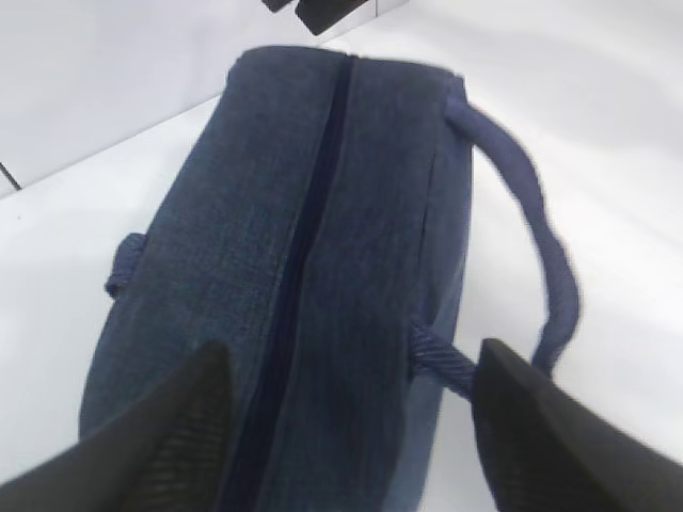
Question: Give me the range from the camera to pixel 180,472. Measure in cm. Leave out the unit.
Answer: 8.9

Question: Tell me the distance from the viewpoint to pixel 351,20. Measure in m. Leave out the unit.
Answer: 0.561

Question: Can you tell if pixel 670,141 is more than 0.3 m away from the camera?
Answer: yes

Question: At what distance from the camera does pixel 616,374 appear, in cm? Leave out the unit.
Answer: 34.4

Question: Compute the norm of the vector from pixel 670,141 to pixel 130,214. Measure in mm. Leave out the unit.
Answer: 464

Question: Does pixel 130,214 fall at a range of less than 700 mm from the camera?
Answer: yes

